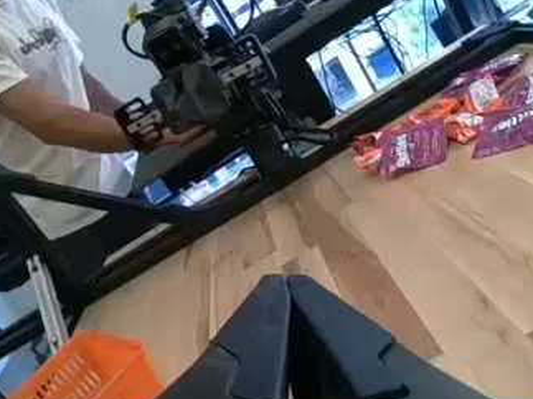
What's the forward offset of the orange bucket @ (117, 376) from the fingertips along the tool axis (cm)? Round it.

Approximately 25 cm.

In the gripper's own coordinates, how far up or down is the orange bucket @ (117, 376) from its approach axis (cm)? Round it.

22 cm down.

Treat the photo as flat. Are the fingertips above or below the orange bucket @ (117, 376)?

Above.

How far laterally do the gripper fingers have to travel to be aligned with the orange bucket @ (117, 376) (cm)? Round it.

11 cm to the left.

